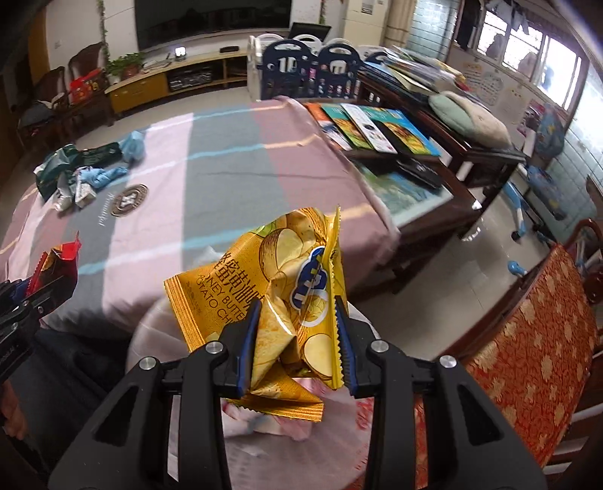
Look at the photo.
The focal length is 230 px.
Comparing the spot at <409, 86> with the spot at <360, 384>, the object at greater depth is the spot at <409, 86>.
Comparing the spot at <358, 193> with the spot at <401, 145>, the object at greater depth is the spot at <401, 145>.
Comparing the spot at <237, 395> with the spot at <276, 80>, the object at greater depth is the spot at <276, 80>.
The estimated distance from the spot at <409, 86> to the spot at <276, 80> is 1.175 meters.
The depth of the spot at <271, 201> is 0.336 meters.
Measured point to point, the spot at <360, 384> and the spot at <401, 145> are 0.467 meters apart.
